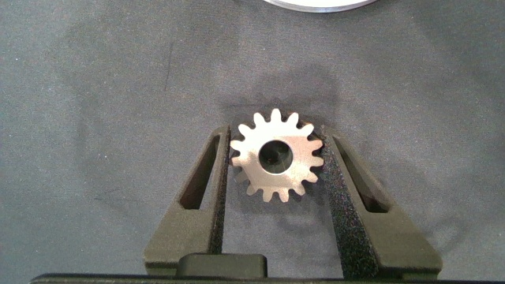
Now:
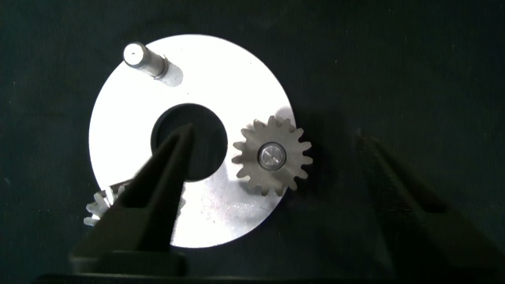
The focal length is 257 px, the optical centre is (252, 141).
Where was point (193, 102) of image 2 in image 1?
out of view
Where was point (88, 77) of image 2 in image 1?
out of view
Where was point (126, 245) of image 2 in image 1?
on the gripper
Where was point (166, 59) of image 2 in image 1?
out of view
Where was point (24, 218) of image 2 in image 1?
out of view
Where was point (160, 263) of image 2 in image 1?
on the gripper
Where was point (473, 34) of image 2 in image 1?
out of view
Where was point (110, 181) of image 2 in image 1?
out of view
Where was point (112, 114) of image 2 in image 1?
out of view
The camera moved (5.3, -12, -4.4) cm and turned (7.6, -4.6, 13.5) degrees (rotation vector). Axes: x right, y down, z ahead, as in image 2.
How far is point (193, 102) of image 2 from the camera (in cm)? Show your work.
Same point in image 1: out of view, so can't triangulate
Estimated depth ~ 16.2 cm
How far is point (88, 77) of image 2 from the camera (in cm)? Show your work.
Same point in image 1: out of view, so can't triangulate
Estimated depth ~ 17.3 cm
